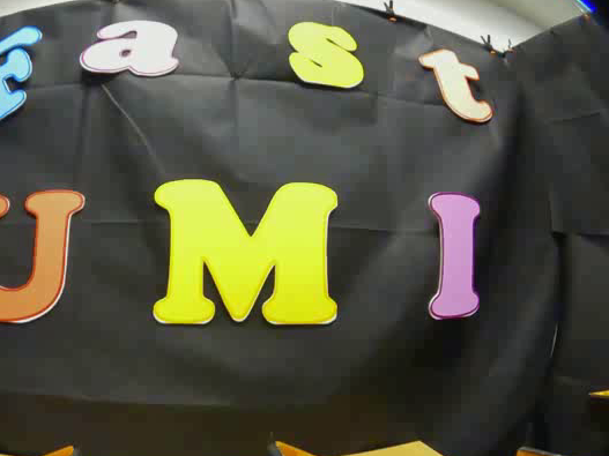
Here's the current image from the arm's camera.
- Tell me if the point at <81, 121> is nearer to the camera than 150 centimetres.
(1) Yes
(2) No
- 1
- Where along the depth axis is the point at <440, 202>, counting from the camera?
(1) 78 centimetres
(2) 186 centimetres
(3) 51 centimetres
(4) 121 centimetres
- 1
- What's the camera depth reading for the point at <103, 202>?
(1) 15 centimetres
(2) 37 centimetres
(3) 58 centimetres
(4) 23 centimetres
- 3
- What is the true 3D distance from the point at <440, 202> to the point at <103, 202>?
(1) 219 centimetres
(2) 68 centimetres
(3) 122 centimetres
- 2
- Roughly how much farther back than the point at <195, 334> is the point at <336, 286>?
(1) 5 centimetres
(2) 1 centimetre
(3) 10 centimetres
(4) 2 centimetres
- 3
